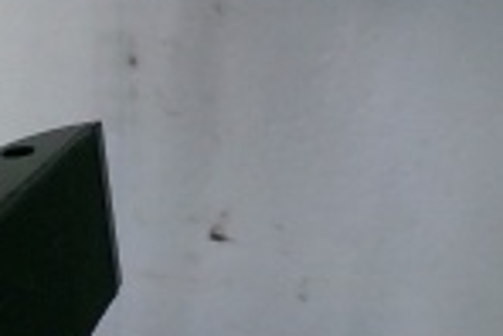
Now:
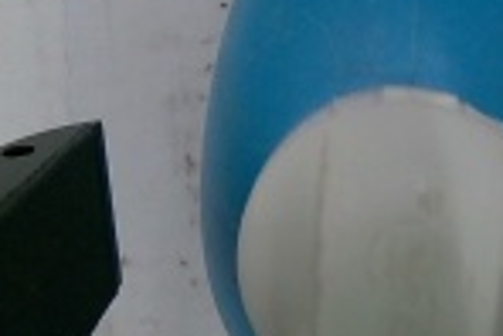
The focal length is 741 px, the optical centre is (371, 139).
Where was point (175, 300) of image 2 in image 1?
[197, 23]
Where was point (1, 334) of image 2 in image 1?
on the gripper
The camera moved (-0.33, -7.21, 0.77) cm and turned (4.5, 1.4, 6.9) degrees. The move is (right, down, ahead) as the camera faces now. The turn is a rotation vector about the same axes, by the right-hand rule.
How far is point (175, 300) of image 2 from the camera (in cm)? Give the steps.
Same point in image 1: (197, 23)
Lens distortion: small
Without the rotation = (197, 23) rotated by (-4.5, -1.4, -6.9) degrees = (170, 104)
Parallax in y = 104 - 300 = -196 px
Pixels from centre = 104 - 139 = -35 px
Depth = (focal length * move down - pixels from centre * move ahead) / parallax = (741 * (-7.21) - (-35) * 0.77) / (-196) = (-5342.61 - (-26.95)) / (-196) = -5315.66 / (-196) = 27.1 cm
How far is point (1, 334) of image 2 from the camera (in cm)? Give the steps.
Same point in image 1: it moves with the camera, so can't triangulate
Estimated depth ~ 7.5 cm
